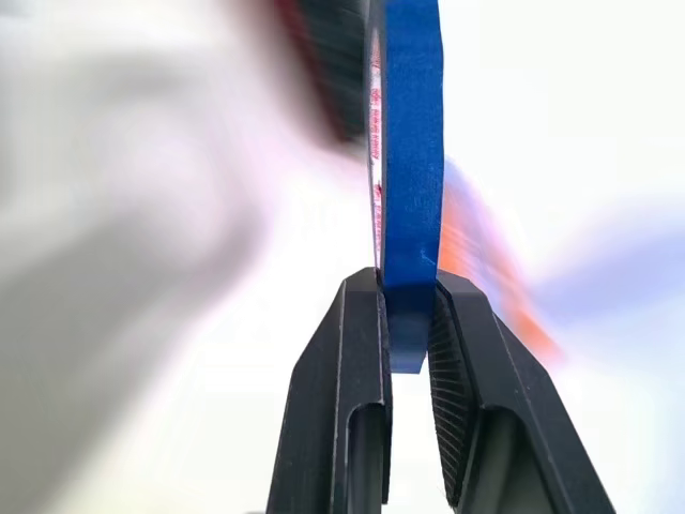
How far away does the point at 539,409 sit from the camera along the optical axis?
0.200 feet

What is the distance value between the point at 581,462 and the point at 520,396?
11 millimetres

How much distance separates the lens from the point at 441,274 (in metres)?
0.090

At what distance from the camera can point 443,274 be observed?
0.090 m

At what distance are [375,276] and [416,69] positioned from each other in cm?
4.1

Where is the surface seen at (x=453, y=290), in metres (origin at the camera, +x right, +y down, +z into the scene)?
(0.022, 0.006, 0.079)

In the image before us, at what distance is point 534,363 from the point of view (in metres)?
0.068

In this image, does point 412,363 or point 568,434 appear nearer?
point 568,434

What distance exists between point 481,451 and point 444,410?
0.010 meters

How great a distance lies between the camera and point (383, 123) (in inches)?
3.12

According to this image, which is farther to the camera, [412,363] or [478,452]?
[412,363]

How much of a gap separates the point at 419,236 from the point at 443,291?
1.4 centimetres

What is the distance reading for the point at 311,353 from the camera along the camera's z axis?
0.224 ft

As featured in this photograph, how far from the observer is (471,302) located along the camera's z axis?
0.252 ft

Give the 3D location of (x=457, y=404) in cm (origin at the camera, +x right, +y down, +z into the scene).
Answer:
(1.9, 2.3, 6.6)

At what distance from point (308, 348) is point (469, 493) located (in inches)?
1.34

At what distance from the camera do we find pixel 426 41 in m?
0.076

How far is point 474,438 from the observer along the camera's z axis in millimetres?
62

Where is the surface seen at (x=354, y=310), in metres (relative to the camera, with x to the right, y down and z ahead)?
(0.003, 0.009, 0.075)

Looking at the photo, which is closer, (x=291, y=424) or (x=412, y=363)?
(x=291, y=424)
